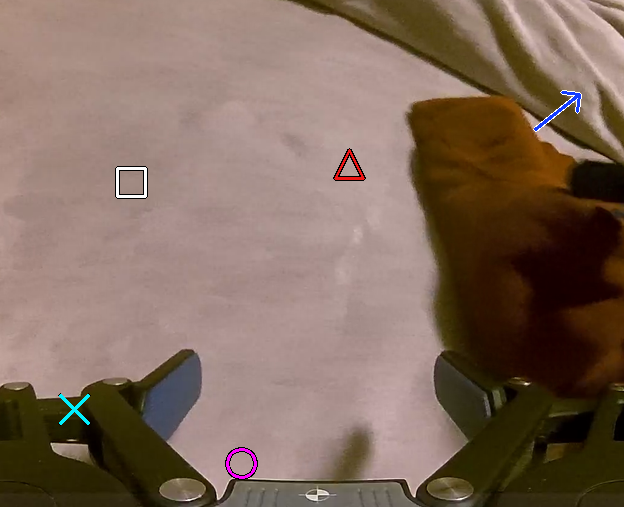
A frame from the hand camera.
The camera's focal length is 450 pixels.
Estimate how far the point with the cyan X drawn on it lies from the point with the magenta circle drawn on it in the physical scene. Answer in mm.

97 mm

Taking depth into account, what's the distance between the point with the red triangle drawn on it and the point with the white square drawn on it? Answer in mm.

138 mm

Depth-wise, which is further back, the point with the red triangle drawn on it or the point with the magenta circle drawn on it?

The point with the red triangle drawn on it

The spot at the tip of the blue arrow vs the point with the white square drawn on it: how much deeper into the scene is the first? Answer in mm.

155 mm

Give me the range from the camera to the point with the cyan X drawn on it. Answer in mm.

85 mm

